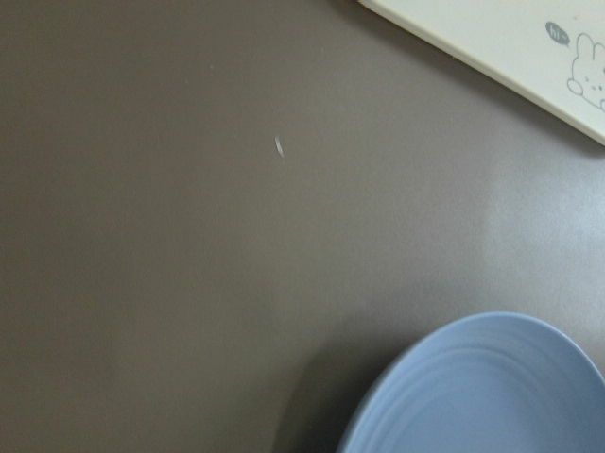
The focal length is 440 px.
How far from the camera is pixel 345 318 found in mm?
249

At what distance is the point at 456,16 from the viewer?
316mm

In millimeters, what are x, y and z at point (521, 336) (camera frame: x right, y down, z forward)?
(130, 64, 262)

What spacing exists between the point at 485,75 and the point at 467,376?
0.21 metres

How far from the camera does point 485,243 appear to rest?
301 mm

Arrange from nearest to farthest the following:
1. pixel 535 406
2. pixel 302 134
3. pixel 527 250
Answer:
pixel 302 134, pixel 535 406, pixel 527 250

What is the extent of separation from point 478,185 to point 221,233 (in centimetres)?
18.6

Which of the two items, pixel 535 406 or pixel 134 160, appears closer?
pixel 134 160

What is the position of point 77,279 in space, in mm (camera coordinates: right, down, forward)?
(-102, 23, 199)

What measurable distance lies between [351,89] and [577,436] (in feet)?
0.88

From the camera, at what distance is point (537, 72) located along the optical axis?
0.34m

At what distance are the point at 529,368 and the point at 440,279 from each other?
0.08m

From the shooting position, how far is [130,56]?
0.743ft

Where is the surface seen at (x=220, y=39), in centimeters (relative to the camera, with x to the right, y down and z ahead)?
(-4.6, -10.7, 24.8)

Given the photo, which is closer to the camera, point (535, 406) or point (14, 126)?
point (14, 126)

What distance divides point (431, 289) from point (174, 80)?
0.19 m

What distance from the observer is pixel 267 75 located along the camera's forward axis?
256 millimetres

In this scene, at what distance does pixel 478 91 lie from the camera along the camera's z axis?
323 mm

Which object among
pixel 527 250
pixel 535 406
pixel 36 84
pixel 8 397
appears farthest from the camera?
pixel 527 250

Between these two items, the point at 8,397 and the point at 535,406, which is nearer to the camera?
the point at 8,397

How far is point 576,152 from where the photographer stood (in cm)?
35.6

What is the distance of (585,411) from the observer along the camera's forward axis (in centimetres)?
28.3

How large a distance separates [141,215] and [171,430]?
0.10 meters
